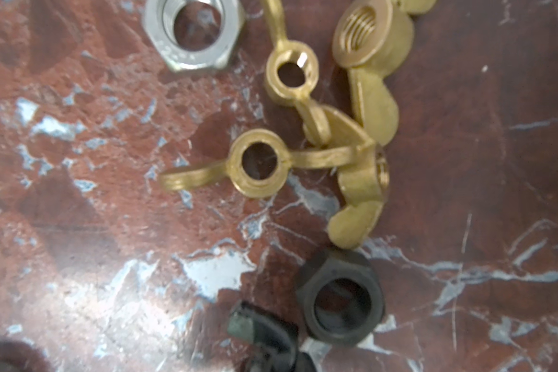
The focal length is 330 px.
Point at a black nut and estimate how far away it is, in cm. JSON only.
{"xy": [337, 320], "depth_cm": 9.9}
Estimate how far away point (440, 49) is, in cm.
9.7
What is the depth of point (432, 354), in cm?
10.9
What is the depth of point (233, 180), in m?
0.09
